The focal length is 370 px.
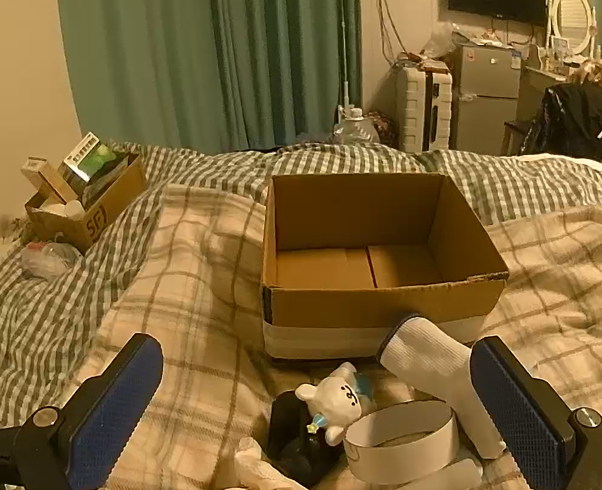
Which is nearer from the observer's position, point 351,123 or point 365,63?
point 351,123

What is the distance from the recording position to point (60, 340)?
40.4 cm

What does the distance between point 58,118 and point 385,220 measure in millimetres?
801

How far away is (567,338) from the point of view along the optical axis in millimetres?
298

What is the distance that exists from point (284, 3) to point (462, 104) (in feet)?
4.167

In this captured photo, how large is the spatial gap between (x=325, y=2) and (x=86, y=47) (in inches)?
66.78

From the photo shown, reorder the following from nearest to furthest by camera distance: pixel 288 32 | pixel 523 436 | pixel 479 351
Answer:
pixel 523 436
pixel 479 351
pixel 288 32

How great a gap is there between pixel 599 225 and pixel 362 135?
5.074ft

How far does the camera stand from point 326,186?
17.07 inches

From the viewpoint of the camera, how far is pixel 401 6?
6.370 ft

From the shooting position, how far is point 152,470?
0.222 m

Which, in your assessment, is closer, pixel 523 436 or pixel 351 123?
pixel 523 436

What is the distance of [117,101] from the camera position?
3.603 ft

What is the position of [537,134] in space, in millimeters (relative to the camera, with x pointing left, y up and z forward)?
(-1019, 471, 1328)

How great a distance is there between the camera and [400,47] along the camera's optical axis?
2.092 metres

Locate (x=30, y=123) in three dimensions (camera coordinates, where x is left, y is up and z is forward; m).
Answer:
(0.602, 0.259, 0.637)

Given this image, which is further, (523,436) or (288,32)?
(288,32)

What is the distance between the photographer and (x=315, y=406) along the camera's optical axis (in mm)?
271

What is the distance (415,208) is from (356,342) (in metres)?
0.213

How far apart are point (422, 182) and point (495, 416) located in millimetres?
385

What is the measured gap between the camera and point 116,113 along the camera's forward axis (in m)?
1.106

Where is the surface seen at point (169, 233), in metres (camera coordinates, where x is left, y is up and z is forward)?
(0.164, 0.013, 0.450)

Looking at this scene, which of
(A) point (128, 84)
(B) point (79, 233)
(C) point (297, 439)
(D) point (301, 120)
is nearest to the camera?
(C) point (297, 439)
